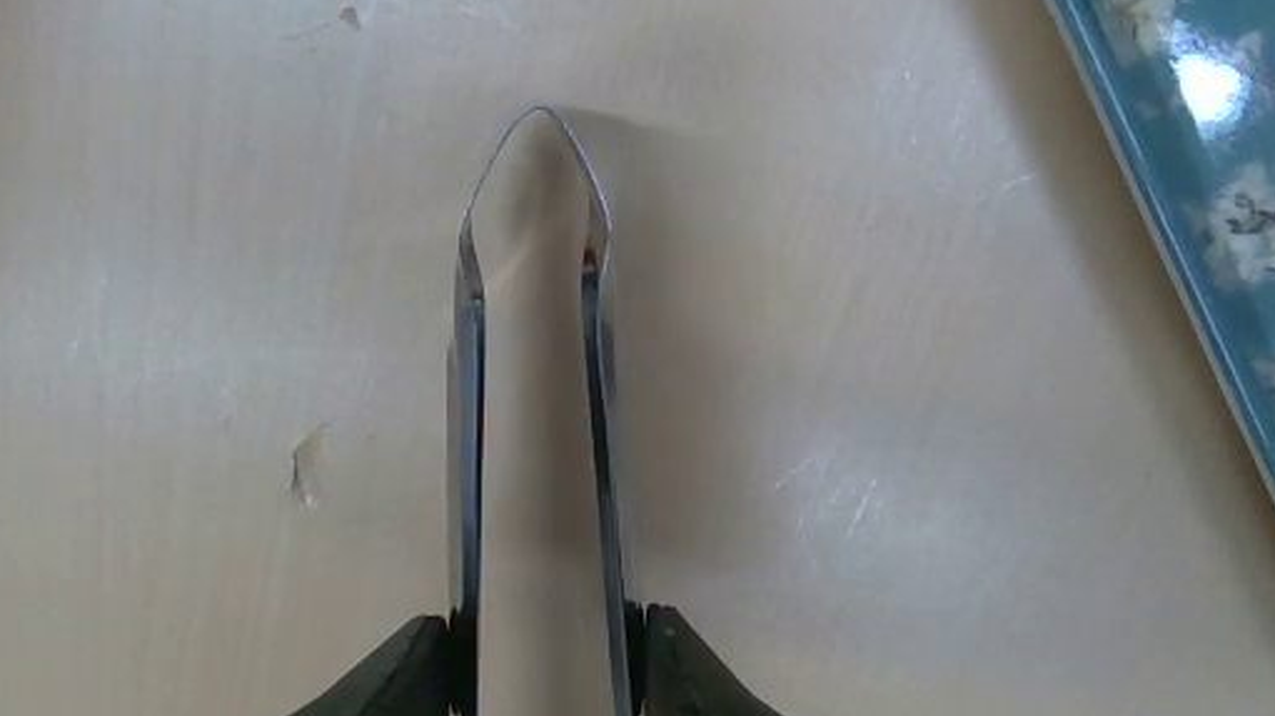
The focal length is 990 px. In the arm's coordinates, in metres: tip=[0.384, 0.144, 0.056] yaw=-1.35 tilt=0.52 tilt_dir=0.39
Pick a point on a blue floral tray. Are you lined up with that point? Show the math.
Blue floral tray: at (1221, 48)
Spot straight below the gripper: (566, 561)
Offset right in the picture ≈ 0.088 m
Offset up in the picture ≈ 0.081 m
Picture right, in the arm's axes = (cos(yaw), sin(yaw)) = (cos(-1.35), sin(-1.35)) = (0.219, -0.976)
Picture up, in the arm's axes = (-sin(yaw), cos(yaw)) = (0.976, 0.219)
Move = offset right × picture right + offset up × picture up = 0.088 × (0.219, -0.976) + 0.081 × (0.976, 0.219) = (0.098, -0.068) m
Target = tip + move = (0.384, 0.144) + (0.098, -0.068) = (0.482, 0.076) m
Distance to move = √(0.098² + (-0.068)²) = 0.119 m
Lined up (within 0.02 m)? 0.119 ≥ 0.02, so no
